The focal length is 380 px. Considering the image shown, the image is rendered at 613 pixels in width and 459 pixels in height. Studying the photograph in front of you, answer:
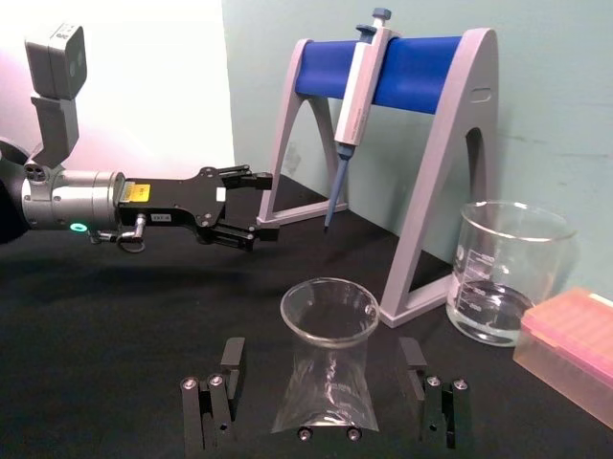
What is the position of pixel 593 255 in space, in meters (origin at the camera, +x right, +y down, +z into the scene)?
(0.272, 0.025, 0.352)

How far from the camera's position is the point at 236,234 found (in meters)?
0.348

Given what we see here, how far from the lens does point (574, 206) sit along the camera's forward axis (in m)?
0.357

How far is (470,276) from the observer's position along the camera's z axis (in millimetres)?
349

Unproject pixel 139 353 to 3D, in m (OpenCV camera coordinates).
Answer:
(-0.152, 0.114, 0.346)

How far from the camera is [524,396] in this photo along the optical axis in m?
0.305

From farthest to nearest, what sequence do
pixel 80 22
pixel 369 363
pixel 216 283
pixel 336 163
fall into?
pixel 80 22 > pixel 336 163 > pixel 216 283 > pixel 369 363

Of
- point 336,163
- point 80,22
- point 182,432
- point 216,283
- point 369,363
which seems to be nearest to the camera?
point 182,432

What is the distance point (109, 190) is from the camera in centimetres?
33.6

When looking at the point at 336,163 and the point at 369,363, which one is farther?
the point at 336,163

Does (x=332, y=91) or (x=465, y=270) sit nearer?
(x=465, y=270)

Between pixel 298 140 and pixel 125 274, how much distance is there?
45.3cm

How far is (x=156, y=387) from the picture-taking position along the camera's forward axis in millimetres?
311

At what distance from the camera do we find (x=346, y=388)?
6.78 inches

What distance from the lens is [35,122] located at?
88.0 centimetres

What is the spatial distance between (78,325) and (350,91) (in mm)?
371

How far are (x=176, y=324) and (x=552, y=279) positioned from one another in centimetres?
35.9

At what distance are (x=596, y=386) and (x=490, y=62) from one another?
27.1 centimetres

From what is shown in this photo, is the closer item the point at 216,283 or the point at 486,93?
the point at 486,93

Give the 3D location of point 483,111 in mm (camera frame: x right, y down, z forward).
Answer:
(160, -106, 335)

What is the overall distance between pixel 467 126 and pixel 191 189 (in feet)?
0.865

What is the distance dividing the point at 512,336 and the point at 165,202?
1.138ft

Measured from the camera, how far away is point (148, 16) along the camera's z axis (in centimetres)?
88.9
